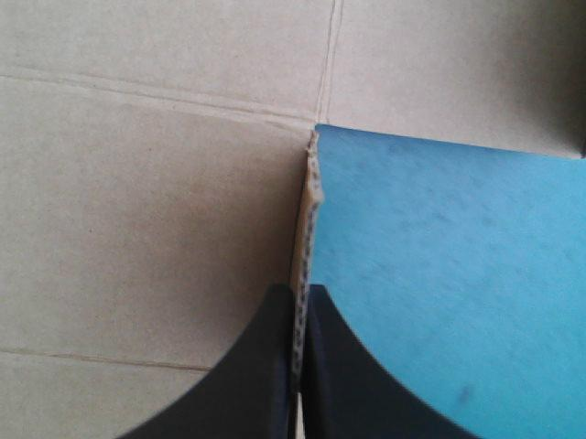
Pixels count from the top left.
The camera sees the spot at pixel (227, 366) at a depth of 8.0 cm.
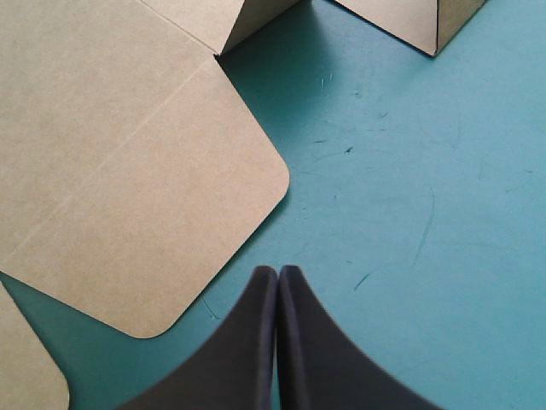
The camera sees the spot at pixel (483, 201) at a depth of 23.5 cm.
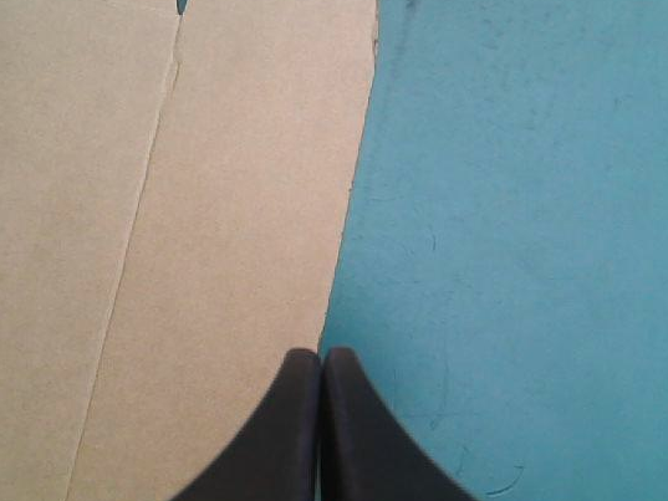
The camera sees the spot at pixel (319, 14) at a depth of 30.5 cm.
